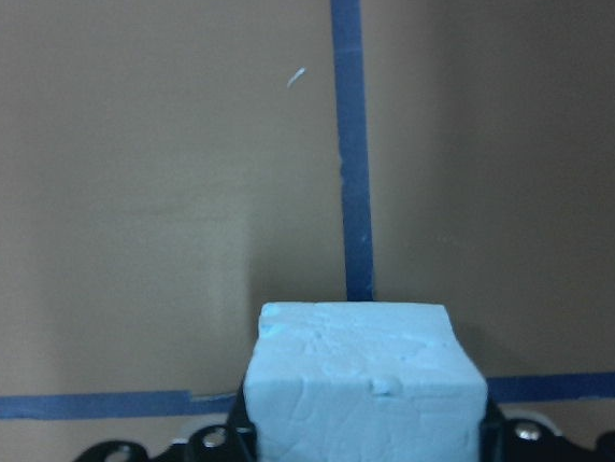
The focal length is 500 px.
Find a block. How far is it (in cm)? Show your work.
Pixel: (352, 381)
Opposite edges: (244, 382), (485, 382)
Size in the image = 485 - 244 = 241 px
True size ≈ 5.9 cm
Depth = focal length × true size / size in the image = 500 × 5.9 / 241 = 12.2 cm
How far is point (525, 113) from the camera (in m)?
0.17
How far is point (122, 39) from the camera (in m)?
0.17
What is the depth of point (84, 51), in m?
0.17
